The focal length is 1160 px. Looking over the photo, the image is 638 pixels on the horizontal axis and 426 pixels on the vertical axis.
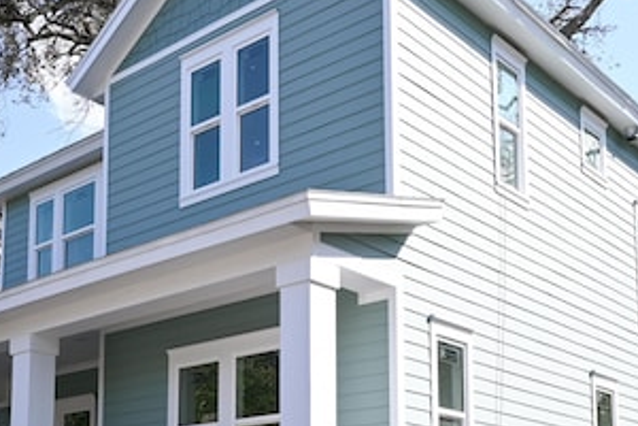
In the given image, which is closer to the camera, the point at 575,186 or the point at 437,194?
the point at 437,194

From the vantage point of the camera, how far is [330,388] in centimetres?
969

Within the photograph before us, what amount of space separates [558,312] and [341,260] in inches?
186

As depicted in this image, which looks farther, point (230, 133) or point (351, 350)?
point (230, 133)

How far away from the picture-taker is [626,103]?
52.1 feet

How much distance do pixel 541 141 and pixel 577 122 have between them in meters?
1.29

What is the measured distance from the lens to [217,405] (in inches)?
489

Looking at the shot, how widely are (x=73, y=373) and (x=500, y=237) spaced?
6.16 metres

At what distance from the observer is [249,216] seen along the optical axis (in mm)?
9940

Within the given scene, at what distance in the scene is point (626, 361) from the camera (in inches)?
606

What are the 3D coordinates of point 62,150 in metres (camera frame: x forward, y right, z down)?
(16.52, -3.65, -0.89)

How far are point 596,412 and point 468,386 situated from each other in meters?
3.38

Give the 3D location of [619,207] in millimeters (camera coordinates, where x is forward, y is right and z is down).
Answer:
(16117, 4123, -63)

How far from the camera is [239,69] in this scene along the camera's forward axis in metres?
13.3

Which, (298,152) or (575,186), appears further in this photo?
(575,186)

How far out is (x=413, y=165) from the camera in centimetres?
1156

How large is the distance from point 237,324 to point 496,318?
9.13 feet

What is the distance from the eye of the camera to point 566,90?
15143 mm

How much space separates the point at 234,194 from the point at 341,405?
3.02 m

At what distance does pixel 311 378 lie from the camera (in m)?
9.53

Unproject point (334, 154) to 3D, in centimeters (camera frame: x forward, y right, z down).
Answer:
(1182, 16, -59)
